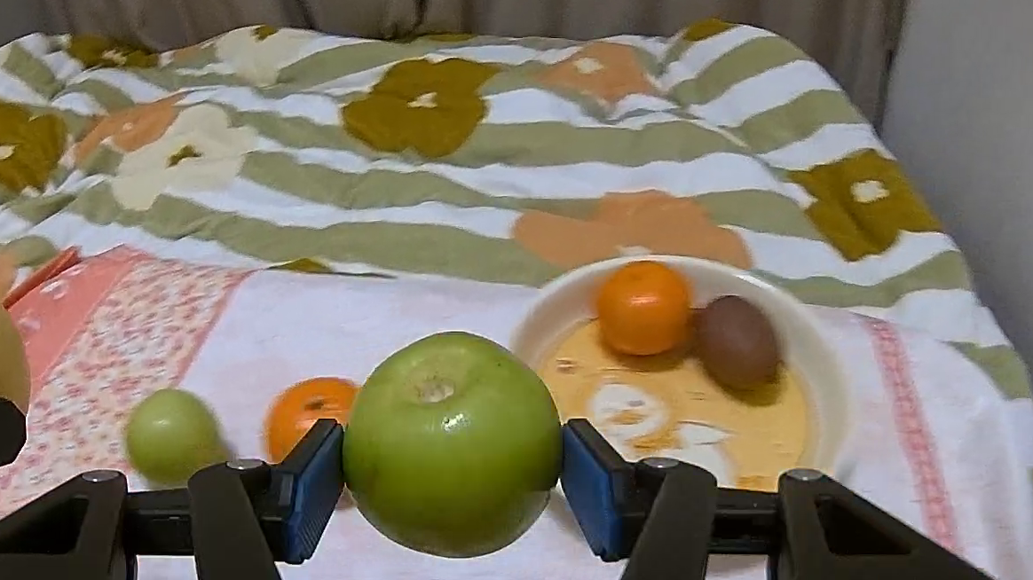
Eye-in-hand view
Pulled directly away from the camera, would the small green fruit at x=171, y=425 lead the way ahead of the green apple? yes
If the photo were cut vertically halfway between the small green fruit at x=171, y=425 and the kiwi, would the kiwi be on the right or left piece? right
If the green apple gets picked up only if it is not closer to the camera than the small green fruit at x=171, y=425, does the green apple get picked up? no
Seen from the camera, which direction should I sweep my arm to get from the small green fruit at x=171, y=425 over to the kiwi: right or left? right
